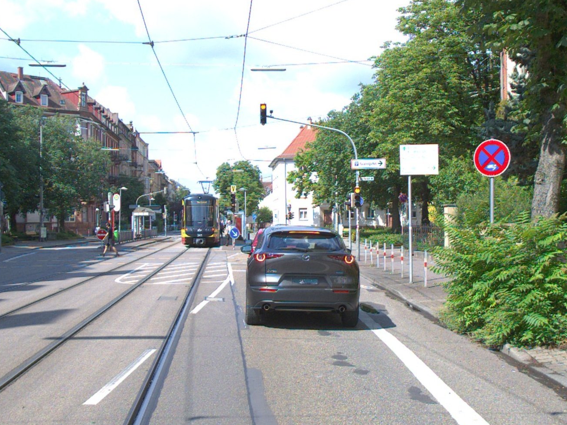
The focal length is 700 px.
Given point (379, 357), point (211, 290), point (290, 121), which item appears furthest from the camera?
point (290, 121)

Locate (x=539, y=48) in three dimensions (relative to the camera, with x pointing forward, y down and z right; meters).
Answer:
(10.16, -2.26, 3.70)

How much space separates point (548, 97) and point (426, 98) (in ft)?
86.6

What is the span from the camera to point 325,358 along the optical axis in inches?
327

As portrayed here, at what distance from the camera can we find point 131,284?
18128 millimetres

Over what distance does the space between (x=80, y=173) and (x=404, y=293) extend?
199 ft

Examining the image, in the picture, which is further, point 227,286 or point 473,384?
point 227,286

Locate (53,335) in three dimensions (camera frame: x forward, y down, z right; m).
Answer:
(9.62, 1.62, -3.18)

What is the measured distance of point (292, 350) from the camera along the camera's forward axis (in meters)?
8.67

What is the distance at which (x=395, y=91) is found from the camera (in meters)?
37.0

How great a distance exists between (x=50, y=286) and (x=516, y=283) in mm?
11950

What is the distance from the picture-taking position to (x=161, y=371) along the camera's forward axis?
284 inches

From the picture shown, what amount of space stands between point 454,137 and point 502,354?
97.8 feet

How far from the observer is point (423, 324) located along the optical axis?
37.4 ft

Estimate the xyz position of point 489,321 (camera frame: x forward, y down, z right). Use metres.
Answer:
(10.40, 1.55, 3.06)

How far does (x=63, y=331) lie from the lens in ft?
33.1

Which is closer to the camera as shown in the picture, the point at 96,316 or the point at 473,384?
the point at 473,384

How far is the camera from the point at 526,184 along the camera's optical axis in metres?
17.8

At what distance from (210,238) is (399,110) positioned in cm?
1635

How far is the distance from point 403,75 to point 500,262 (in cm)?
2879

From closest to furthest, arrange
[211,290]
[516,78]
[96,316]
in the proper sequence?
1. [96,316]
2. [211,290]
3. [516,78]

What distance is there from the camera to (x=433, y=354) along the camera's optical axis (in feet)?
28.6

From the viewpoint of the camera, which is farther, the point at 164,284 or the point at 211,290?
the point at 164,284
